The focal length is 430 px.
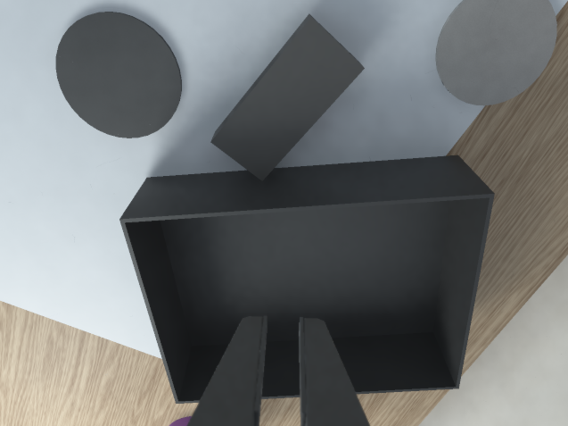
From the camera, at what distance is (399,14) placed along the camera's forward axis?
328 mm

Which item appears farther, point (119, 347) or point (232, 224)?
point (119, 347)

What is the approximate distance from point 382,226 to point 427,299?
11.0 centimetres

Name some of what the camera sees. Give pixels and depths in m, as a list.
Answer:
- bin (315,268): 0.442 m
- block (287,98): 0.332 m
- coaster (119,74): 0.346 m

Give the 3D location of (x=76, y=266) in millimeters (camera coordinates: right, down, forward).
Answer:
(-214, 55, 444)

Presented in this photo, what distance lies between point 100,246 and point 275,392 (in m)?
0.230

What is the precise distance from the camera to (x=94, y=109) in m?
0.359

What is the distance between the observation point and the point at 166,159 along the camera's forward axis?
0.386 m

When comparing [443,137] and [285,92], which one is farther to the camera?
[443,137]

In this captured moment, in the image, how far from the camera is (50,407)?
0.555m

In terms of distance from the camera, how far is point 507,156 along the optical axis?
38.6 cm

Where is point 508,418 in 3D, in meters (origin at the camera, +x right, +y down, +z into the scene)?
(0.347, 0.316, 0.663)

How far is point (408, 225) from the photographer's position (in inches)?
16.41

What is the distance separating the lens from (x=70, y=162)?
0.387 meters

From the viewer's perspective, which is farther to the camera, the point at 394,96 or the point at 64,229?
the point at 64,229

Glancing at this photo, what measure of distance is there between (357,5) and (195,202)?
195mm

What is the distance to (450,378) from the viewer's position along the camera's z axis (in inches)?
16.99

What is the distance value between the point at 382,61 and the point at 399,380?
30.6cm
